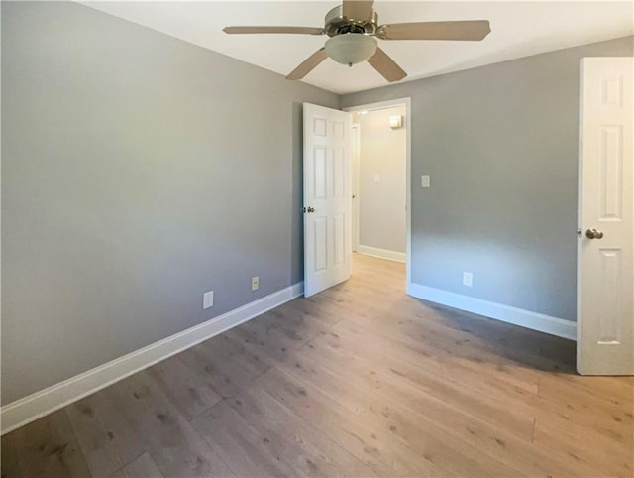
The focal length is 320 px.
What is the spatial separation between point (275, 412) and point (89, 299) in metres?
1.30

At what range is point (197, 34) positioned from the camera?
7.11ft

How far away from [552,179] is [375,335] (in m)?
1.87

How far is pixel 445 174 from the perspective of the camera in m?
3.12

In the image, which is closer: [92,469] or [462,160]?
[92,469]

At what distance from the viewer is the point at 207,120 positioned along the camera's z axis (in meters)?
2.46

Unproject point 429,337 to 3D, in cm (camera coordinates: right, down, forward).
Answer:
(92, 80, 261)

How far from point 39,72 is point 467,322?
11.3 ft

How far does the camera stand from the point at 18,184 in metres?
1.64

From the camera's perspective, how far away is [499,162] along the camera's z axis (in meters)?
2.78

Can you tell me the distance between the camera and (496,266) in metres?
2.90

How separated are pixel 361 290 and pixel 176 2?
118 inches

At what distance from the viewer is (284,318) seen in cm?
295

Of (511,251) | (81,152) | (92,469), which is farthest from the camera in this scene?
(511,251)

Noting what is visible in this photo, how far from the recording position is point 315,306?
321cm

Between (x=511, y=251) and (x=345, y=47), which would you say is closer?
(x=345, y=47)

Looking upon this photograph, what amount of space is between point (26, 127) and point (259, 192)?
1620 millimetres

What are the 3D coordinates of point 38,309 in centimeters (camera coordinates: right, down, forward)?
(-153, 39, 175)

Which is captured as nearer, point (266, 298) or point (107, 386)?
point (107, 386)

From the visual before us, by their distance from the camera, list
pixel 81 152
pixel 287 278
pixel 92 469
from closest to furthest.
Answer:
pixel 92 469, pixel 81 152, pixel 287 278

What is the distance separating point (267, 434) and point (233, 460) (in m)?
0.20

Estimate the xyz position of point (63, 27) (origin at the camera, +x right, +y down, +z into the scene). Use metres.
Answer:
(-1.37, -1.15, 1.74)

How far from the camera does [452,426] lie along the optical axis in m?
1.67
